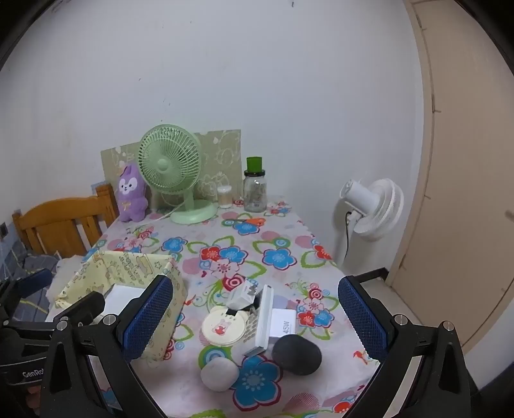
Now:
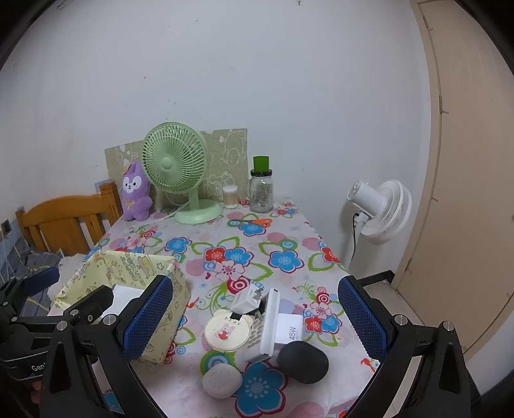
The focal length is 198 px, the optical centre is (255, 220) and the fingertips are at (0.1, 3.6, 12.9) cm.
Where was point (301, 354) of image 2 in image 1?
[295, 347]
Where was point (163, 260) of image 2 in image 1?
[161, 259]
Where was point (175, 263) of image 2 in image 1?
[173, 261]
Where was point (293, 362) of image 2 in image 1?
[287, 355]
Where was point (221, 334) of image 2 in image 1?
[218, 330]
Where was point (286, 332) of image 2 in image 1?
[279, 326]
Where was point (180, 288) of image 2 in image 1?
[177, 286]
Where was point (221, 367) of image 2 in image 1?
[218, 361]
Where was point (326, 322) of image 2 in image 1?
[319, 316]
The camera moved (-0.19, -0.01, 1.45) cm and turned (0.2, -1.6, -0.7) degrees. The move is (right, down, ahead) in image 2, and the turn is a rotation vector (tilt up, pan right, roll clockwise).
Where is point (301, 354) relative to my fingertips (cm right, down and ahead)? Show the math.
Same point in image 1: (295, 347)
Lens distortion: too large to triangulate
Depth ~ 21.3 cm
Right of the camera ~ 6.1 cm
Down from the camera ~ 17.7 cm
From the fingertips = (right, down, depth) - fingertips = (6.1, 17.7, 21.3) - (0.1, 3.6, 12.9) = (6.0, 14.1, 8.4) cm
Would closing now pinch that exact spot? no
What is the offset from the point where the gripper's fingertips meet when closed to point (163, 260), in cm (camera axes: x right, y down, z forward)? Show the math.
Same point in image 1: (161, 259)
Lens distortion: small
With the camera's turn undone = (161, 259) rotated by (-0.2, 1.6, 0.7) degrees = (167, 258)
Disparity in x = 167 - 163 = 4 px, too small to triangulate
Depth ~ 30.6 cm
Right of the camera ~ -15.4 cm
Down from the camera ~ 6.8 cm
From the fingertips = (right, down, depth) - fingertips = (-15.4, 6.8, 30.6) - (0.1, 3.6, 12.9) = (-15.5, 3.2, 17.7) cm
Would closing now pinch that exact spot? no
